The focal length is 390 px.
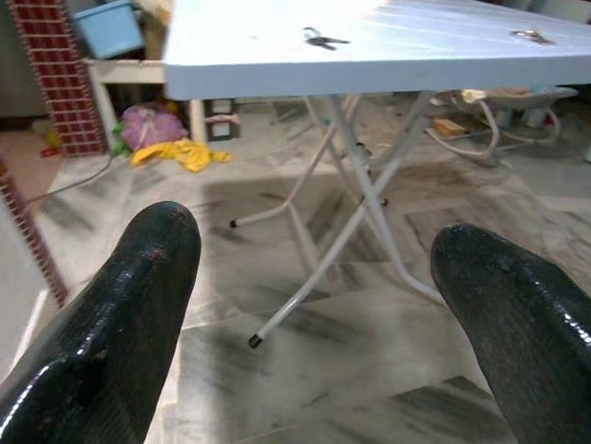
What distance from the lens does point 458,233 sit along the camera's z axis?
98mm

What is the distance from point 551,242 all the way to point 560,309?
1.582 m

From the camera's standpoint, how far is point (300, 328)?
1041 millimetres

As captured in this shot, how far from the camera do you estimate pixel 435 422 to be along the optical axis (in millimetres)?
879

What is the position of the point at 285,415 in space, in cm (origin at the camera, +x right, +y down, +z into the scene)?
(-2.2, 43.3, 87.7)

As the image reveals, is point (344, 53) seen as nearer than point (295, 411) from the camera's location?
Yes

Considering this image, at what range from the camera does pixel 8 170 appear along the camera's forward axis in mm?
865

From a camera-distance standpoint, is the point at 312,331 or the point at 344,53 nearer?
the point at 344,53

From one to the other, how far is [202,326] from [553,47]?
3.107 ft

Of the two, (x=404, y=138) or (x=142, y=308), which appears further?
(x=404, y=138)

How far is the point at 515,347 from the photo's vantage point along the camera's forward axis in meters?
0.071

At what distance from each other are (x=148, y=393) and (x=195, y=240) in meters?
0.040

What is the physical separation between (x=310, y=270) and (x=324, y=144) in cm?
38.4

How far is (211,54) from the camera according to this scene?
492 millimetres

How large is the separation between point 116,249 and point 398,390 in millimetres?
973

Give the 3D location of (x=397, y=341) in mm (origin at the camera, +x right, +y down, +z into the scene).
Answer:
(265, 311, 1020)

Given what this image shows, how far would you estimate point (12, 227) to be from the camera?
88.7cm

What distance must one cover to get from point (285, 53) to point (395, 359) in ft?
2.567

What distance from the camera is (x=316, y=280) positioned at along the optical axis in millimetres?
1001

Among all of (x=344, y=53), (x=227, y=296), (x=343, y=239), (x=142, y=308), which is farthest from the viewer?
(x=227, y=296)

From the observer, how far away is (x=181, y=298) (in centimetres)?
9.0

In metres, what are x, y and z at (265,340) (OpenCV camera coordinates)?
(-0.077, 0.305, 1.010)

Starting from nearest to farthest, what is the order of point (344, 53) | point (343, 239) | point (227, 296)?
point (344, 53) → point (343, 239) → point (227, 296)
